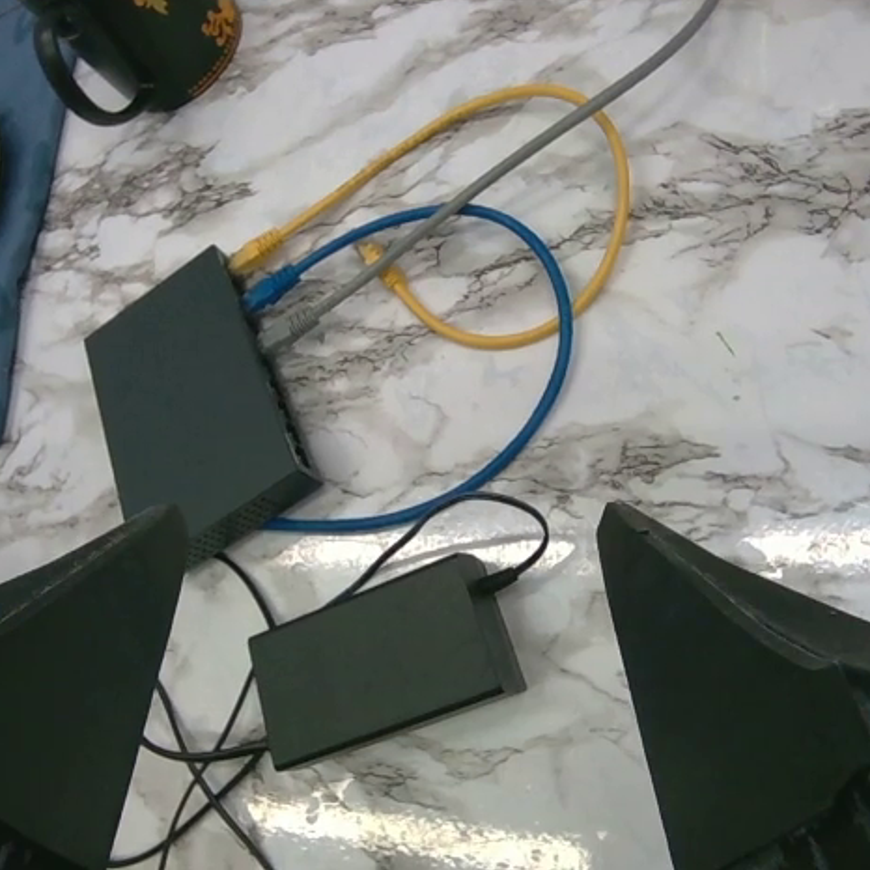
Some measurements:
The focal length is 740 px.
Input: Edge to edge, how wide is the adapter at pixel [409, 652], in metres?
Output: 0.056m
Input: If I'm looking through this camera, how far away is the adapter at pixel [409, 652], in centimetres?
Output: 29.1cm
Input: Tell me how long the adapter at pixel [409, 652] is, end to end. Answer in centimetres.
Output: 10.7cm
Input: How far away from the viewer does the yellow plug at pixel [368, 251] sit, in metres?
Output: 0.384m
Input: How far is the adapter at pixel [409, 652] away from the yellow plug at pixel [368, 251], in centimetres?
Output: 20.6cm
